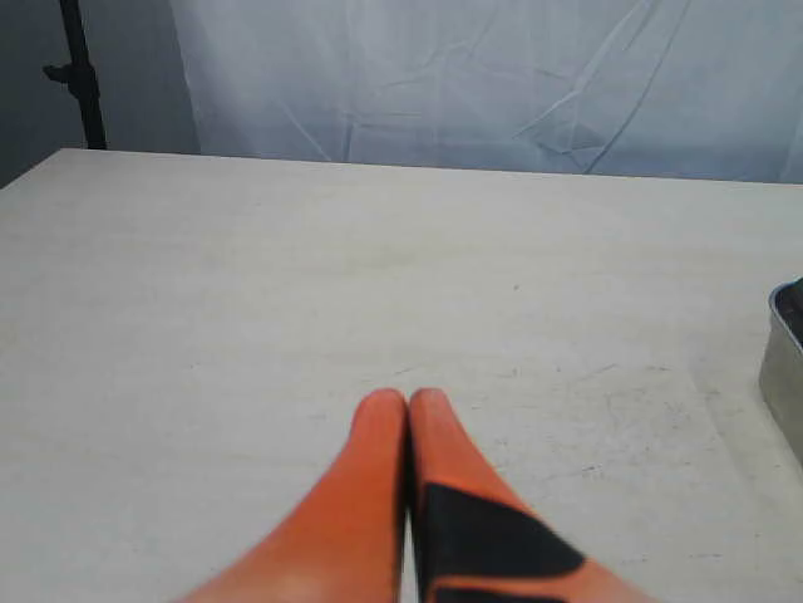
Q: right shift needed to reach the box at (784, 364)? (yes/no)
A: yes
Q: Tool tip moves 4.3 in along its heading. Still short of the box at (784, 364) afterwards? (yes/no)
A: yes
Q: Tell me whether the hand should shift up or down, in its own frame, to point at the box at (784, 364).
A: down
